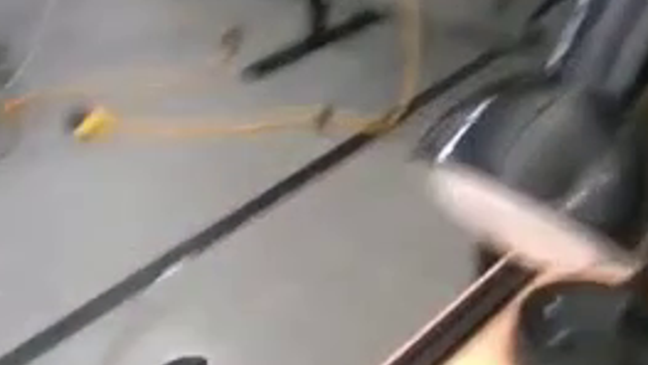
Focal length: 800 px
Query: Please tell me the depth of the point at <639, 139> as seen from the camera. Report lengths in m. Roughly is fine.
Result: 0.4
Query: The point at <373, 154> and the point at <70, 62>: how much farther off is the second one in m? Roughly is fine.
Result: 0.8
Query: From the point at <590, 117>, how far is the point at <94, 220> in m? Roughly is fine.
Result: 2.2
